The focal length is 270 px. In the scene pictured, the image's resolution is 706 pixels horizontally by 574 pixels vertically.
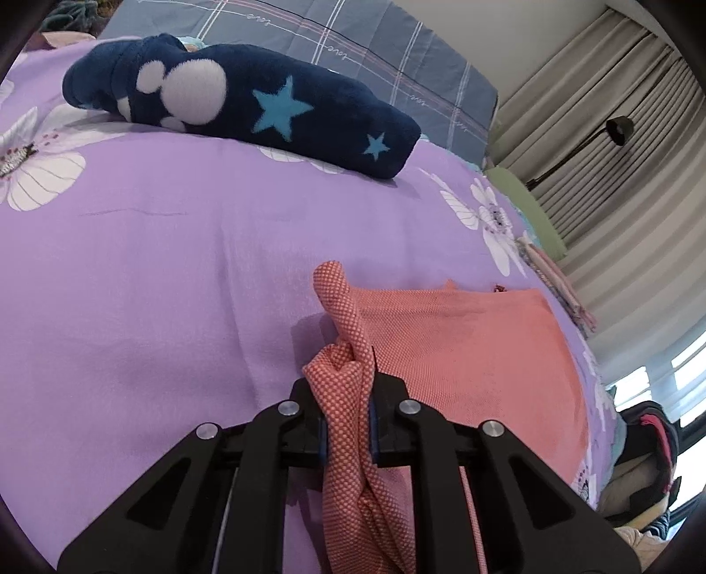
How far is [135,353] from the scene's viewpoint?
7.8 centimetres

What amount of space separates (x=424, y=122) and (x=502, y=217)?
451 millimetres

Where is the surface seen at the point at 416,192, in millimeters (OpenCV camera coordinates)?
(74, -107, 289)

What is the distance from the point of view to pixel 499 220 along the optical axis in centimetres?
66.9

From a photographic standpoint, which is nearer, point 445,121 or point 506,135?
point 445,121

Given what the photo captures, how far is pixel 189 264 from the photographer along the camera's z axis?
0.365 feet

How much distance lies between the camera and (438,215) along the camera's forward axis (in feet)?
0.928

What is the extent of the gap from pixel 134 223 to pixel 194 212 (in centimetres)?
3.5

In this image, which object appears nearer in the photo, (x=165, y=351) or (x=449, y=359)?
(x=165, y=351)

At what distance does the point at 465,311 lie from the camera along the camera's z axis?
0.660 feet

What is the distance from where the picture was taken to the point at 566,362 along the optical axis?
0.908 ft

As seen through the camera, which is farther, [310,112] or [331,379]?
[310,112]

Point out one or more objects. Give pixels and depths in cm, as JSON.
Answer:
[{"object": "purple floral bedspread", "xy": [176, 273], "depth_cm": 10.5}, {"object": "coral garment", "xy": [463, 353], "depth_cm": 17.5}]

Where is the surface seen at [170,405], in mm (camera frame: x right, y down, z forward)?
(-67, 44, 77)

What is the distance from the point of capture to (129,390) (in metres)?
0.070

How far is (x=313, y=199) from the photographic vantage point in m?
0.186

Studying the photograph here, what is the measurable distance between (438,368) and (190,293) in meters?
0.140

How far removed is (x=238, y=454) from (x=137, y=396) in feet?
0.156
